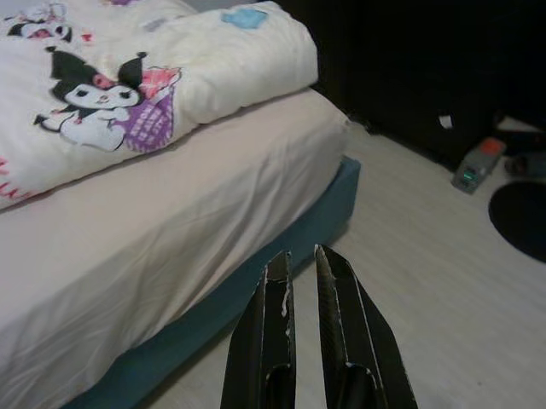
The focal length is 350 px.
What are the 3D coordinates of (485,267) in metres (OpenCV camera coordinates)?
(0.567, 0.172, 0.959)

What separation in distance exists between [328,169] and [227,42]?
0.317m

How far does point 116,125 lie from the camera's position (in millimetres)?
538

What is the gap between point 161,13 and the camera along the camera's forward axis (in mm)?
842

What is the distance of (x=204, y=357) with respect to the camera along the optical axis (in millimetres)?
829

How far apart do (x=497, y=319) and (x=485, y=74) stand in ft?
2.125

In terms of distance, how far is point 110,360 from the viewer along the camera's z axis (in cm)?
53.1

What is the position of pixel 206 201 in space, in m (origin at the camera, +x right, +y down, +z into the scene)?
(-0.109, -0.004, 0.537)

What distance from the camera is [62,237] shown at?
18.99 inches

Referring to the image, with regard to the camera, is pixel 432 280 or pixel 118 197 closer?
pixel 118 197

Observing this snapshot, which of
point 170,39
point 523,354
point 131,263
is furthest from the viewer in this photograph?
point 523,354

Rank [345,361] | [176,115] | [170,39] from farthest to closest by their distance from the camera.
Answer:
[170,39] > [176,115] > [345,361]

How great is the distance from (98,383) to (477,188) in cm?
117.6

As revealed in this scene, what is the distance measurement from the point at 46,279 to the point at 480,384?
87.4 cm

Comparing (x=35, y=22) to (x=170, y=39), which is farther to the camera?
(x=35, y=22)

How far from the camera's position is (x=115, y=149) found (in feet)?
1.789

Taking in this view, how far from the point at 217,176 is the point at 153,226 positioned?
124 mm

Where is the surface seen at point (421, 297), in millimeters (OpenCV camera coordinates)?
(370, 241, 905)

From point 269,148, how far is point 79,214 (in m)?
0.310

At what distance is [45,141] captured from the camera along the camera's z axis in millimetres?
504

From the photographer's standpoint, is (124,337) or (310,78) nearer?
(124,337)

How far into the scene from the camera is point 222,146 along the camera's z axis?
1.981ft

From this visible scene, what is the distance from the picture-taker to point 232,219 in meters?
0.581
